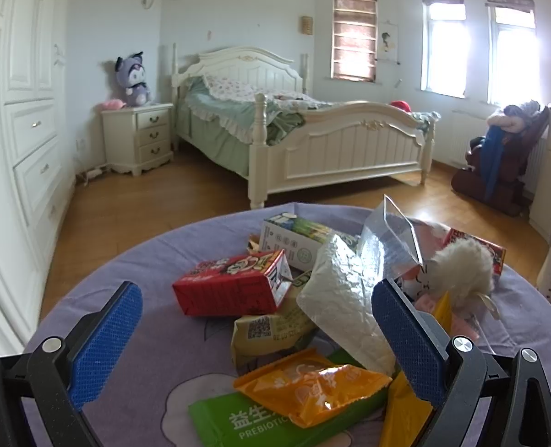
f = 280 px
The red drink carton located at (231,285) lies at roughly 0.21 m from the camera.
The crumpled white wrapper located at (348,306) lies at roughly 0.19 m from the camera.
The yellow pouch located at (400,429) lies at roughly 0.13 m from the camera.
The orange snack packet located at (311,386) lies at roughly 0.14 m from the camera.
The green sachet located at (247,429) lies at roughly 0.14 m from the camera.
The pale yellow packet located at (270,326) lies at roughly 0.19 m from the camera.
